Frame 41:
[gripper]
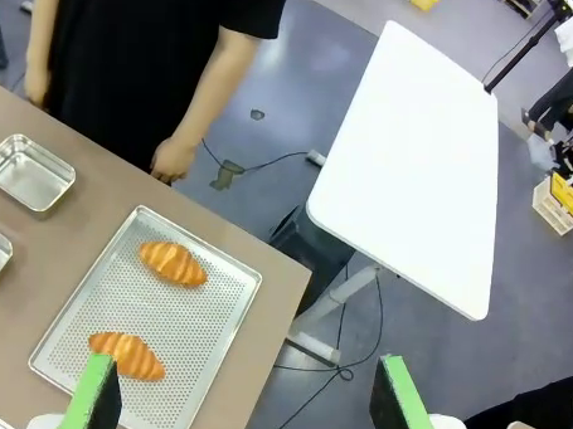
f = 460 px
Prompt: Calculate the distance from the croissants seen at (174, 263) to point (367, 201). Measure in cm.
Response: 56.9 centimetres.

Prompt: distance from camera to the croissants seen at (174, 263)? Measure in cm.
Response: 85.0 centimetres.

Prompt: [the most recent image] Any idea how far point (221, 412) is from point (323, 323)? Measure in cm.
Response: 121.1 centimetres.

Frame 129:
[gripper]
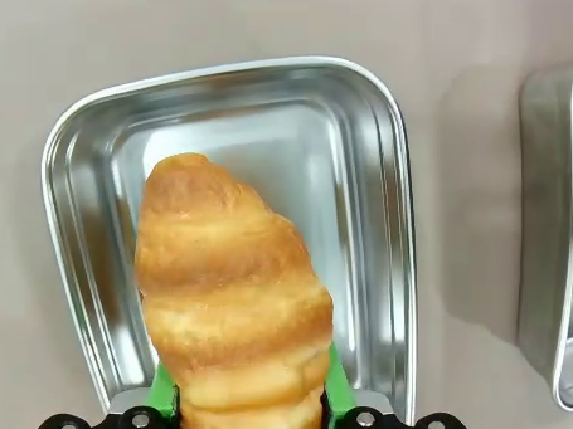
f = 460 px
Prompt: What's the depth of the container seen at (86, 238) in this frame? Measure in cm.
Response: 17.5 centimetres.

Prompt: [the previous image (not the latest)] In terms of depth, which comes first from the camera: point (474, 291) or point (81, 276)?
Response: Point (81, 276).

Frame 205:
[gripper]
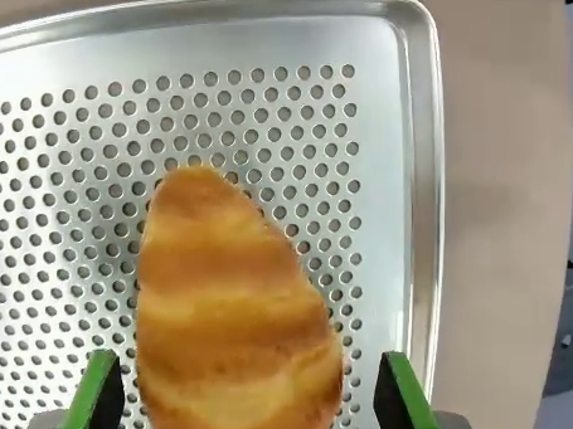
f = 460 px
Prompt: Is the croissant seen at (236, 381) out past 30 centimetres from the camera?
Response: No.

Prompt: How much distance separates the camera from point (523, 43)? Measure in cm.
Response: 17.1 centimetres.

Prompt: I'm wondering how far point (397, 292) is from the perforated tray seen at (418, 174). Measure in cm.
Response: 4.8 centimetres.

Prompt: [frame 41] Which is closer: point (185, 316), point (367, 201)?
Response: Point (185, 316).

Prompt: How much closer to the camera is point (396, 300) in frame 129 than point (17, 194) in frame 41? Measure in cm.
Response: 60.0 centimetres.

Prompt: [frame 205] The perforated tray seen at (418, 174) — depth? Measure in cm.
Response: 17.0 centimetres.

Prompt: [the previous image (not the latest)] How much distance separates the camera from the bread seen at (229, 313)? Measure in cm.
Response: 10.3 centimetres.

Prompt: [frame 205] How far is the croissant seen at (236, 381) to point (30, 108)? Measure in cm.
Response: 11.4 centimetres.

